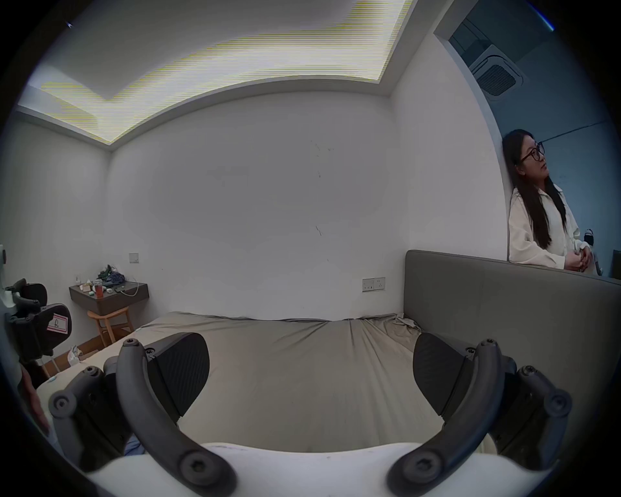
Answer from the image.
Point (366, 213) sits 49.2 in from the camera.
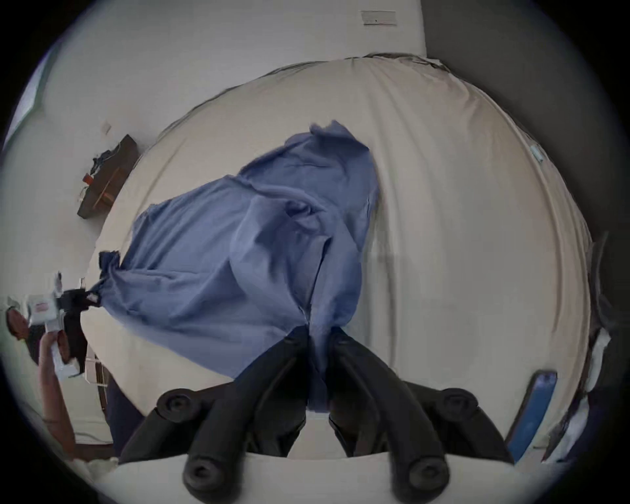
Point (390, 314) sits 6.9 in from the camera.
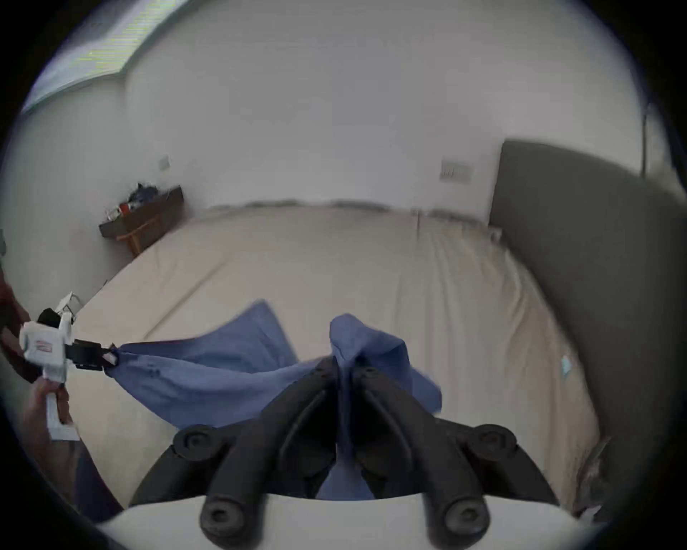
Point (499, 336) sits 15.7 in from the camera.
